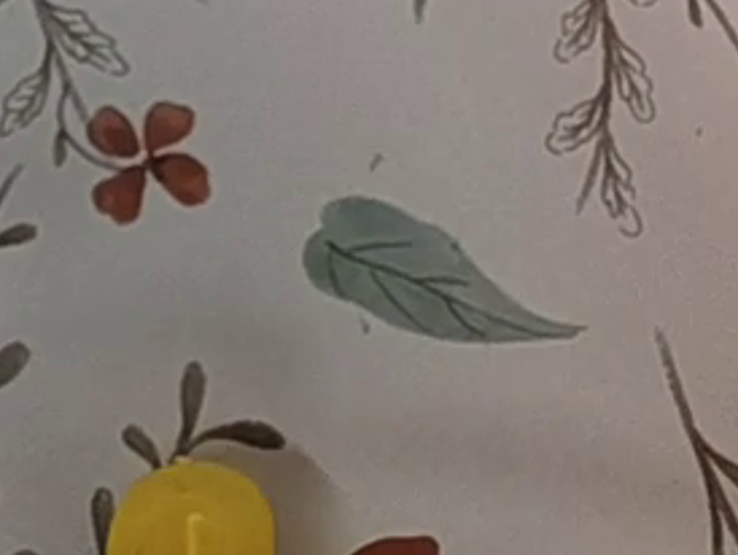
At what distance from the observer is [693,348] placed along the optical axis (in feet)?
0.345

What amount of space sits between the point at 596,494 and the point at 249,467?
0.040 meters

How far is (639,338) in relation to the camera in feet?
0.344

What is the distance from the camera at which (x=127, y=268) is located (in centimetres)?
10.0

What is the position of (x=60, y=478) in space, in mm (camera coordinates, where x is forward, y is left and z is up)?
(99, 34, -23)

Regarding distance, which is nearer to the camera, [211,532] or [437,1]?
[211,532]

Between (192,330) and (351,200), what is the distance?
0.023m

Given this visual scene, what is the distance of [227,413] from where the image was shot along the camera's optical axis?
0.330 ft

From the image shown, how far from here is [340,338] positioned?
102mm

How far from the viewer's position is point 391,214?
0.103 meters

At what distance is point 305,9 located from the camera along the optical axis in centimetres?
10.4

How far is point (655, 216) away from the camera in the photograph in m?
0.106

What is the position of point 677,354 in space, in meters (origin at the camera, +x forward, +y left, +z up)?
(0.105, -0.037, -0.009)

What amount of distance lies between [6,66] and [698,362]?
89 mm

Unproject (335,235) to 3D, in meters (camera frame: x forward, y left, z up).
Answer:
(0.102, 0.004, 0.005)

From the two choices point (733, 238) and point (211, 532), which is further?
point (733, 238)

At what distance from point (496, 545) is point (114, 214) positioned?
0.189 feet

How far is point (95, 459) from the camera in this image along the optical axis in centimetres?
9.9

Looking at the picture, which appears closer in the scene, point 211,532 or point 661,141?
point 211,532
